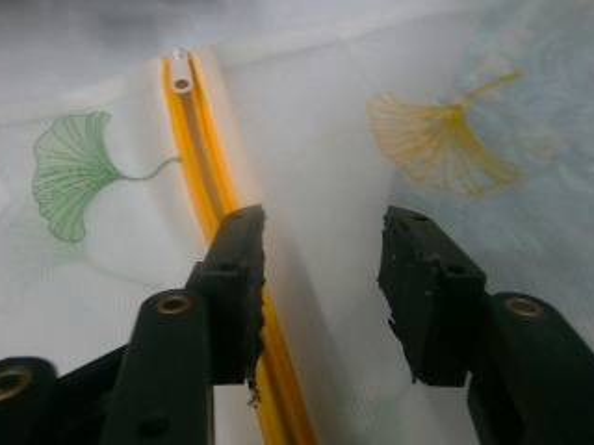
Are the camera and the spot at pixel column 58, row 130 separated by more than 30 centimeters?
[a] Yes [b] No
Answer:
[b] No
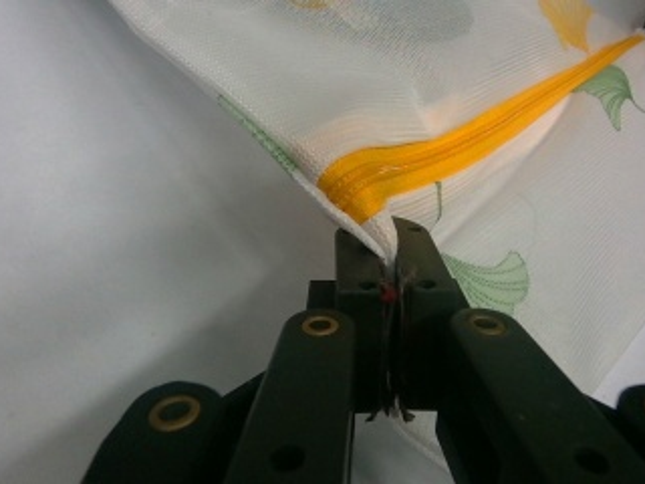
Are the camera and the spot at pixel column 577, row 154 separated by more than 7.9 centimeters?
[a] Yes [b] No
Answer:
[a] Yes
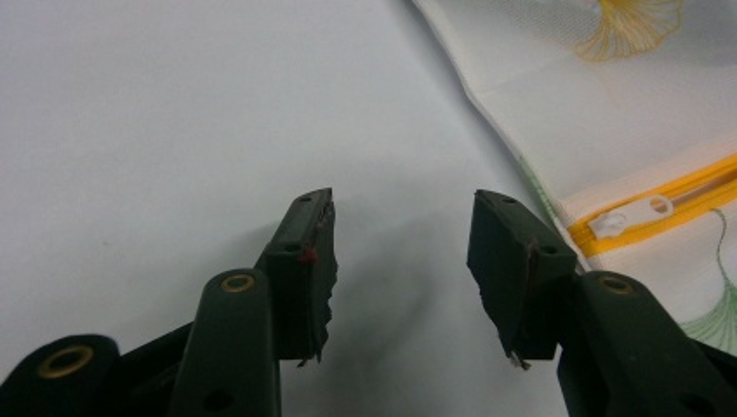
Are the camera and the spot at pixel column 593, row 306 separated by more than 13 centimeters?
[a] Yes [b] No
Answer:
[b] No
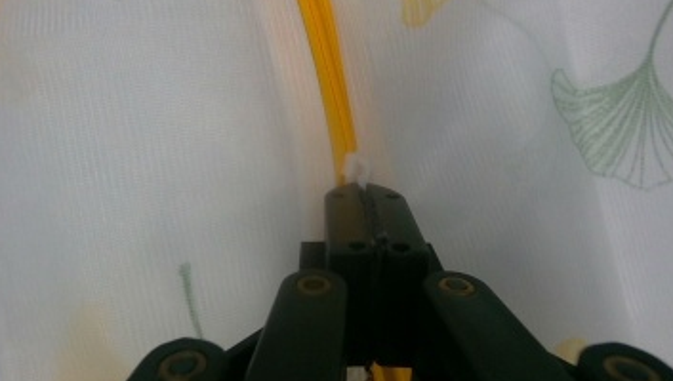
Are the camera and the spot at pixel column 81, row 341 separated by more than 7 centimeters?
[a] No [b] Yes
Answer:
[b] Yes
